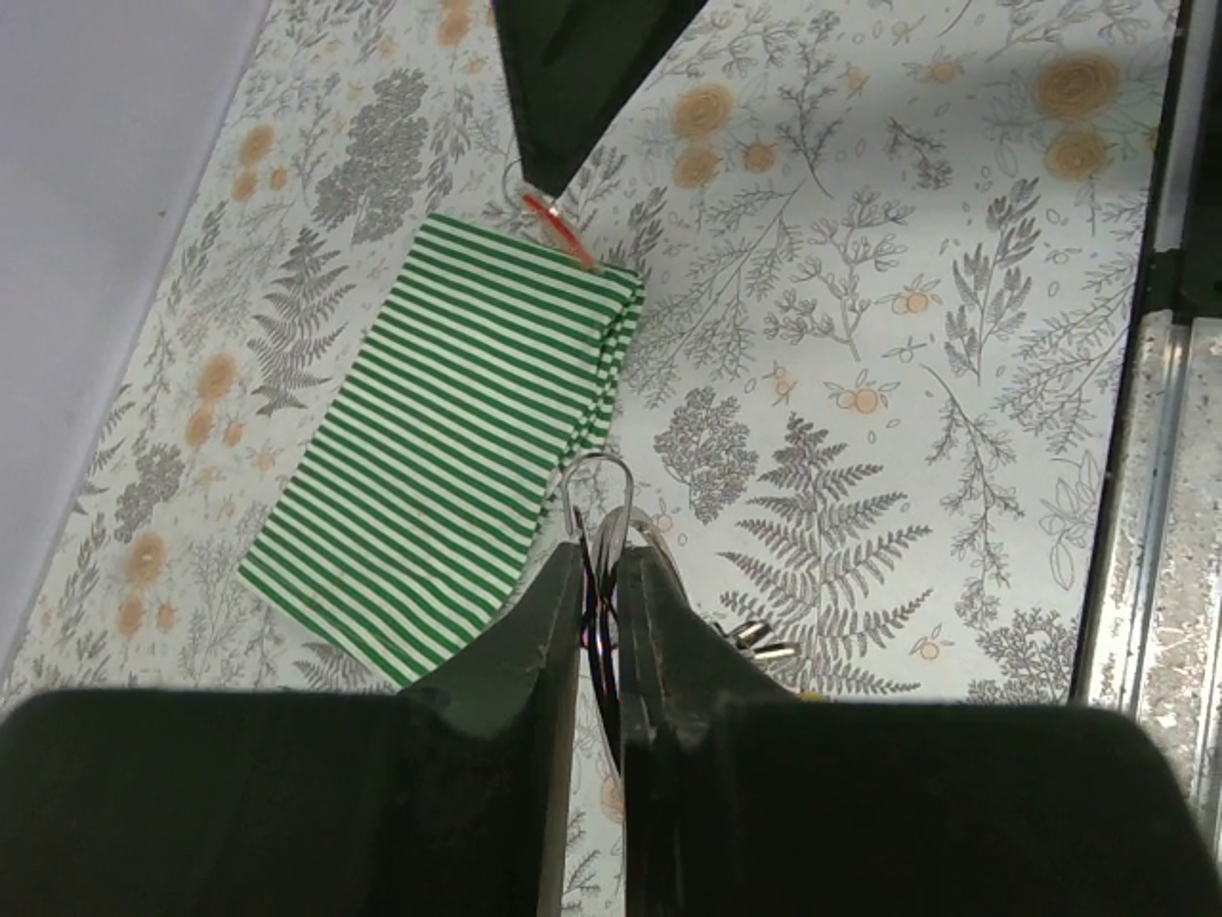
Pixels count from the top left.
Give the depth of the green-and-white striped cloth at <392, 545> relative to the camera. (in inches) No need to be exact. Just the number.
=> 18
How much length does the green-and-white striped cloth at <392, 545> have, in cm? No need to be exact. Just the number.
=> 26
